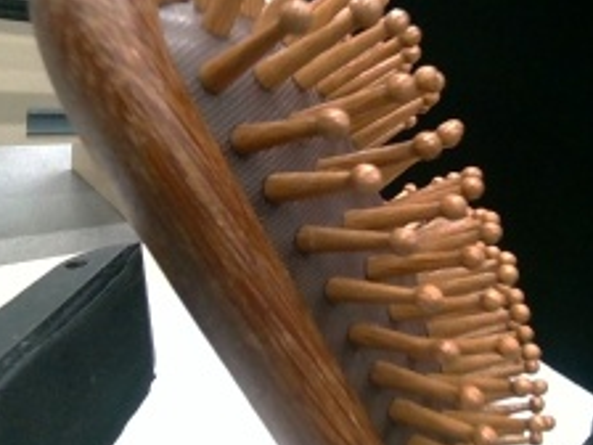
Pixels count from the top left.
Q: The surface at (337, 290) and the surface at (591, 49): distance?
A: about 123.9 centimetres
Q: Is the surface at (297, 340) farther from the camera than the surface at (541, 54)? (Y/N)
A: N
Q: Distance from camera to the surface at (416, 22): does it exceed 60 centimetres? (Y/N)
A: Y
Q: Estimate depth: the surface at (337, 290).
A: about 6.9 centimetres
Q: How much is the distance from the surface at (51, 290) to the surface at (416, 22)?
A: about 149.1 centimetres
